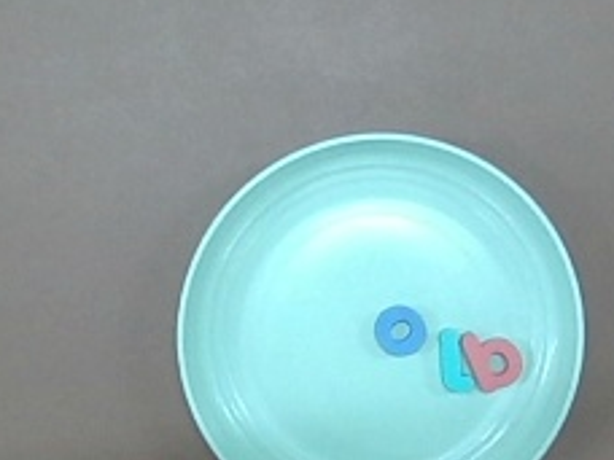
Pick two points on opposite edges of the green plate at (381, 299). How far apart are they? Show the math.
Physical size ≈ 19.6 cm
Edge pixels: (179, 334), (583, 334)
Size in the image = 583 - 179 = 404 px
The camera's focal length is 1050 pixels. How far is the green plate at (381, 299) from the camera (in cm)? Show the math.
Depth = focal length · physical size / size in the image = 1050 · 19.6 / 404 = 50.9 cm
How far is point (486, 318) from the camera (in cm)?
52.4
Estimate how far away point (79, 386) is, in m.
0.534
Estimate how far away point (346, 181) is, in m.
0.512
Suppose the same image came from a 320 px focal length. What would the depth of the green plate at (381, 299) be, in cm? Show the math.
Depth = focal length · physical size / size in the image = 320 · 19.6 / 404 = 15.5 cm
